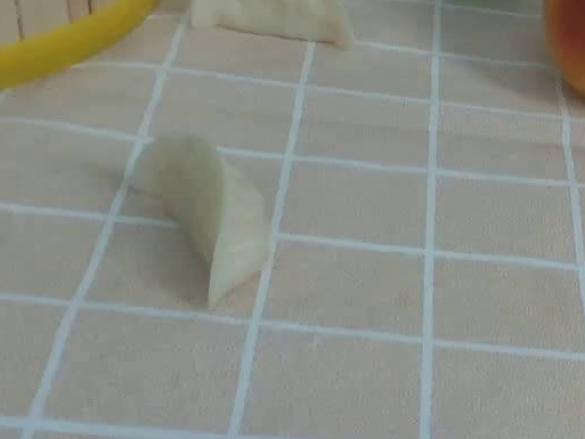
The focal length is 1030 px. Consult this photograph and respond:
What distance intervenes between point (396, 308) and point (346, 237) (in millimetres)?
32

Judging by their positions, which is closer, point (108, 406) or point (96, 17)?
point (108, 406)

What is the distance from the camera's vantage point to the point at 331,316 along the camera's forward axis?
291 mm

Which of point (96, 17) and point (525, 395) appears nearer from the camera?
point (525, 395)

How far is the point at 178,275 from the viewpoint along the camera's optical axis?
0.985 feet

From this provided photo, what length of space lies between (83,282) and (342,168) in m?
0.093

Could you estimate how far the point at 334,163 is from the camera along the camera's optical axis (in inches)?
13.47

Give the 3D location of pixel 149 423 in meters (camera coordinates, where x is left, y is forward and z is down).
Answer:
(0.035, 0.258, 0.051)

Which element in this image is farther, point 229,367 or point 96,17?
point 96,17

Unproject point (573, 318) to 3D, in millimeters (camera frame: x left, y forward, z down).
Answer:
(-81, 293, 29)

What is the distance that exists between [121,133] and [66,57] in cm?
4.4

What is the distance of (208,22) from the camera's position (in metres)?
0.403

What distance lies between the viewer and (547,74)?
393 millimetres

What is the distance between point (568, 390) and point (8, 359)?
147 millimetres

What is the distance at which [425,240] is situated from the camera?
315 mm

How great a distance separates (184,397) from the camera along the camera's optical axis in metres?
0.265

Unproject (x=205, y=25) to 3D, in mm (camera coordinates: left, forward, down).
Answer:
(32, 402, -73)

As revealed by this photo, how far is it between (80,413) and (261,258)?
0.235ft

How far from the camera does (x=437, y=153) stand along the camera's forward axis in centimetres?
34.9

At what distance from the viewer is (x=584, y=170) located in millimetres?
347

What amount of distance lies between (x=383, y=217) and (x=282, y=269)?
40 millimetres
